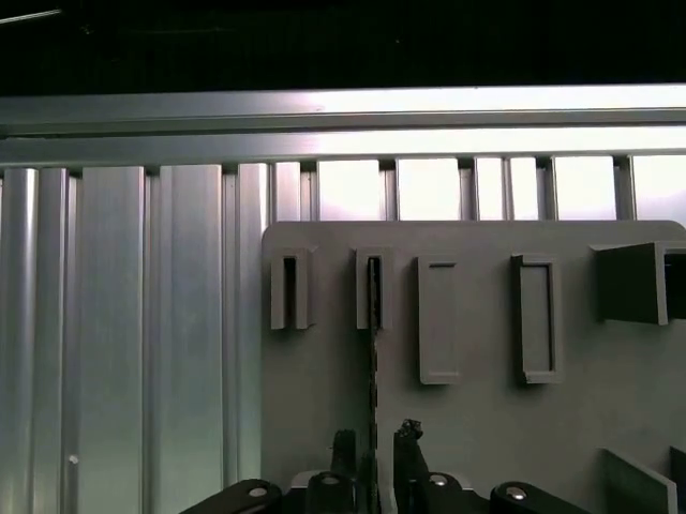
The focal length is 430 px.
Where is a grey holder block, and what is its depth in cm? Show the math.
Position in the image: (537, 295)
Endpoints: (535, 255), (539, 383)
Size in pixels = sqrt((539 - 535)^2 + (383 - 255)^2) = 128 px
Actual size: about 5.8 cm
Distance from the camera = focal length * actual size / size in pixels = 430 * 5.8 / 128 = 19.5 cm
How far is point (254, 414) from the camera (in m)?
0.203
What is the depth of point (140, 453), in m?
0.202
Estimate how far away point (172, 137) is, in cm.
21.1
